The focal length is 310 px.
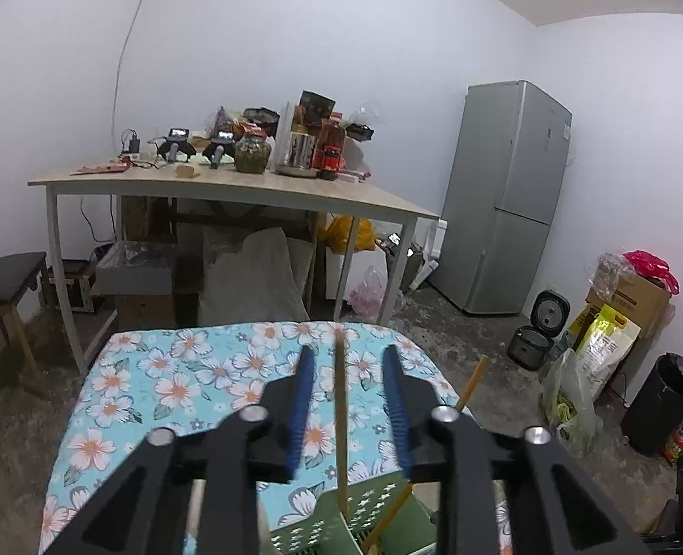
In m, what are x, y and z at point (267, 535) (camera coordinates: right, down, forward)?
(-0.050, 0.170, 0.146)

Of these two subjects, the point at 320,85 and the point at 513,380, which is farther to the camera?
the point at 320,85

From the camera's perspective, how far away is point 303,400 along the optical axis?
9.1cm

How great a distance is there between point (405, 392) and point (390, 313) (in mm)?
901

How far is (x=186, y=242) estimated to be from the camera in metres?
1.517

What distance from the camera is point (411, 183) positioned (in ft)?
7.084

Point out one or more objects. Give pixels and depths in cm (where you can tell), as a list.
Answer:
- grey fridge [504,196]: 165.1 cm
- wooden chopstick [340,422]
- cluttered wooden table [244,186]: 71.2 cm
- black bin [665,401]
- holder [344,542]: 15.9 cm

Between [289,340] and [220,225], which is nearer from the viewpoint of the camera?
[289,340]

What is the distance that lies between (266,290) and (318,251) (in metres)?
0.497

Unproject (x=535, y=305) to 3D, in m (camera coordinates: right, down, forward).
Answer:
(1.163, 0.162, 1.578)

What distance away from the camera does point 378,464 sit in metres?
0.323

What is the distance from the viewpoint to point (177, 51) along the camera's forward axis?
1.414 m

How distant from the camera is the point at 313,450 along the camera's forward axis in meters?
0.332

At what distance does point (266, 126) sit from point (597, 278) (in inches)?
81.14

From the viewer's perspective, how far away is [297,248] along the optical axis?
141.5 cm

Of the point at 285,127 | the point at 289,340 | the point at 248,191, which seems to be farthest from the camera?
the point at 285,127

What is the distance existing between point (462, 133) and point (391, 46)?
2.749 feet

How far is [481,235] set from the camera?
6.025 ft
